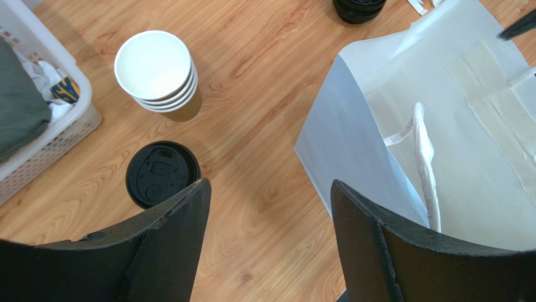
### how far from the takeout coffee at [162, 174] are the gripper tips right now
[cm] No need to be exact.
22

